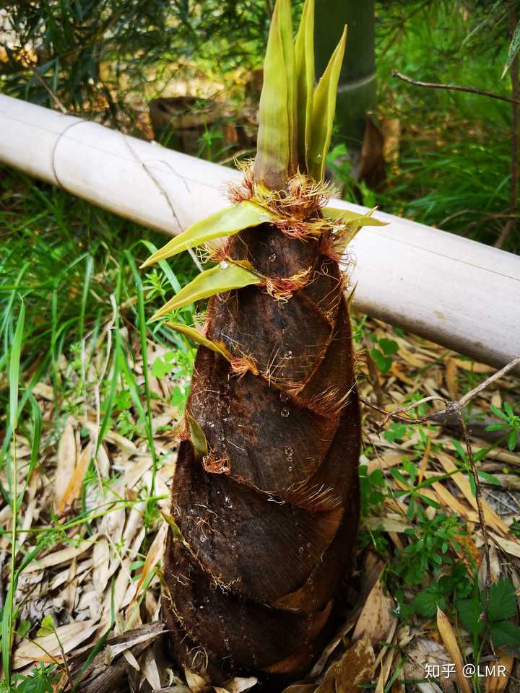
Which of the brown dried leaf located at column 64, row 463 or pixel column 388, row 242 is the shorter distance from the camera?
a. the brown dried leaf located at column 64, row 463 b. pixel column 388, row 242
b
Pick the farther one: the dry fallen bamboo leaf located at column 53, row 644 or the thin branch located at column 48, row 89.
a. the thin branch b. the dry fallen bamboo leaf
a
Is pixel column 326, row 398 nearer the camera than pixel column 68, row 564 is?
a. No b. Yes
b
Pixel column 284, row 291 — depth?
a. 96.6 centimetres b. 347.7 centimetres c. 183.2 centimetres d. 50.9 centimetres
d
